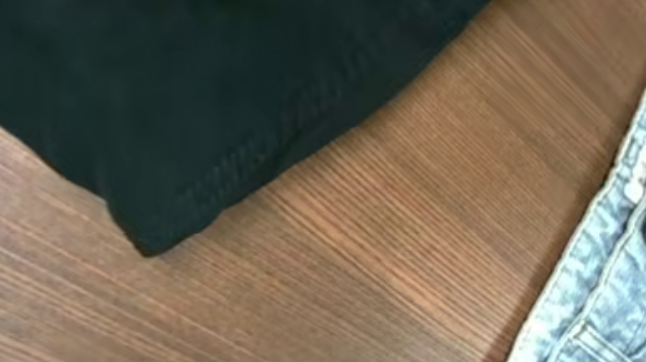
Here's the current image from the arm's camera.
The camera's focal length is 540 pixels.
[request] How far into the scene is the spot at x=351, y=175, counting from the camera? In centimetres, please.
[reply] roughly 23.5 cm
[request] How far into the scene is the spot at x=463, y=317, counting from the camera? In centimetres, please.
[reply] roughly 25.6 cm
[request] How far into the scene is the spot at x=386, y=29, counting from the camera? In centimetres, please.
[reply] roughly 19.6 cm
[request] How far into the scene is the spot at x=274, y=336, counting from the camera? In centimetres, please.
[reply] roughly 23.1 cm
[request] How far into the scene is the spot at x=294, y=149, counting from the camera? In centimetres, please.
[reply] roughly 18.8 cm
[request] How far into the scene is the spot at x=117, y=271, counting from the camera? In centimetres, please.
[reply] roughly 21.3 cm
